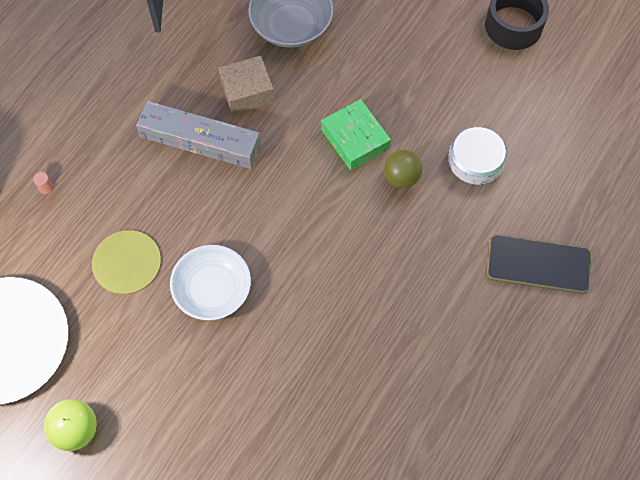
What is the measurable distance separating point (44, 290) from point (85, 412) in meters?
0.199

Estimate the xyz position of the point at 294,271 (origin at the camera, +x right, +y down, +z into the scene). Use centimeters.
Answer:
(-3.7, 4.5, 132.4)

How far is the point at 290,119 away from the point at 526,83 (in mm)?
379

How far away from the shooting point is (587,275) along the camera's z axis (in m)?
1.313

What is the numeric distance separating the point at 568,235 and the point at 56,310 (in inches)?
29.22

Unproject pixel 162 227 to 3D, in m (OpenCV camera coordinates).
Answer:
(-0.232, -0.018, 1.352)

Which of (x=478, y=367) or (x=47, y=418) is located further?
(x=478, y=367)

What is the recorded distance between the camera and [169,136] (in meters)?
1.378

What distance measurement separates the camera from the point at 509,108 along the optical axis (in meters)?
1.435

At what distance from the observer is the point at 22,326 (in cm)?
128.6

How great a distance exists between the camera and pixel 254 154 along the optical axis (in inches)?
54.44

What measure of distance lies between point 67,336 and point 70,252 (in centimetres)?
13.8

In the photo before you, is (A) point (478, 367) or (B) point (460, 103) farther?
(B) point (460, 103)

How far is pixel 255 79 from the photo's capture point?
1407mm

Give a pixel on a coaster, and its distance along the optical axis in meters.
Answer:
[126, 262], 1.325 meters

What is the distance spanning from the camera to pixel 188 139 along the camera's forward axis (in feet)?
4.492

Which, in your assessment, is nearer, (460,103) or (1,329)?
(1,329)

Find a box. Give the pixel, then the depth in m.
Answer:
(199, 134), 1.373 m

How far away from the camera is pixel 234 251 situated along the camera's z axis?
131.0 cm
